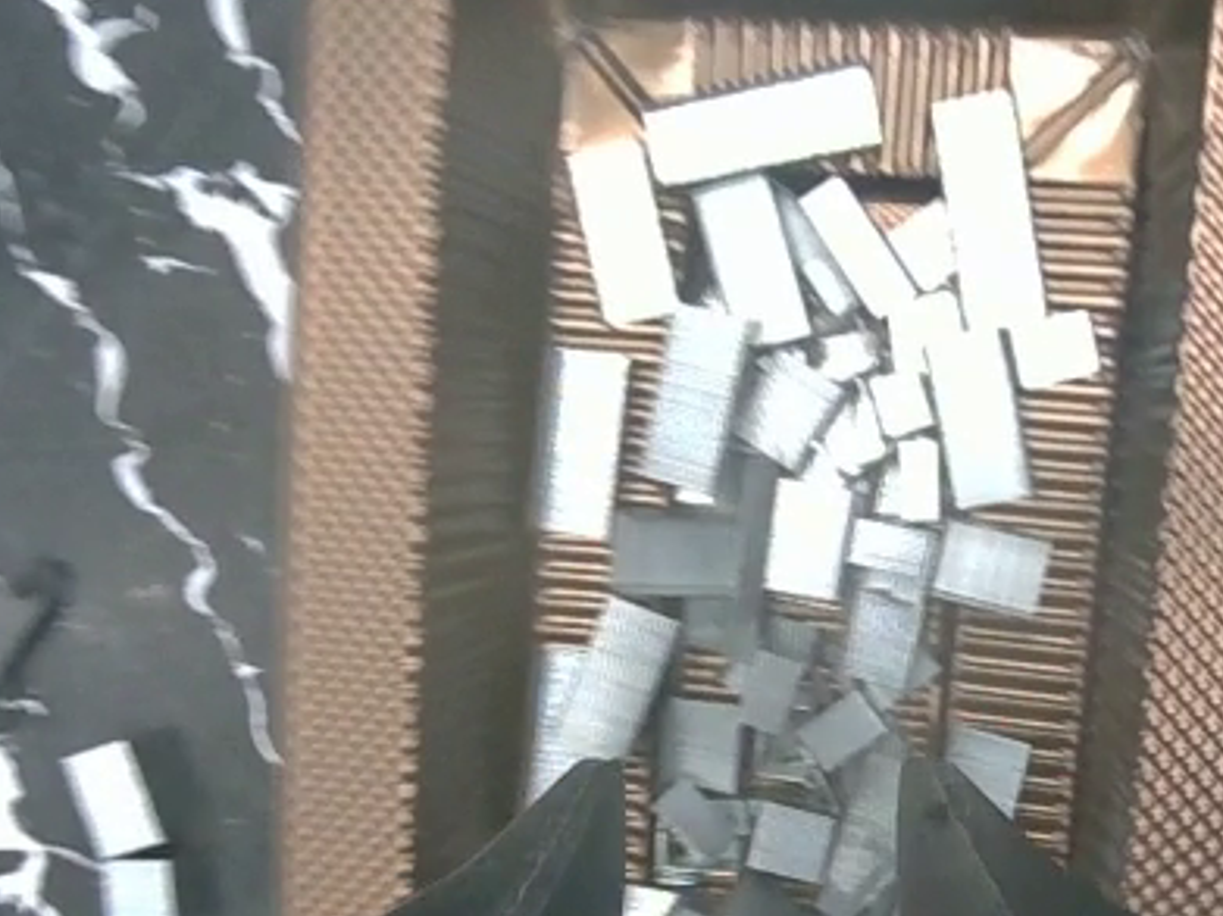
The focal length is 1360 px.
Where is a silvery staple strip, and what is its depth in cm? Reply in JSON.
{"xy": [808, 117], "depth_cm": 20.5}
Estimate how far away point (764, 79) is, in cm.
20.6
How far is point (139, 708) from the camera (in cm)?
24.3
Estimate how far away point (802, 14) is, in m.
0.202
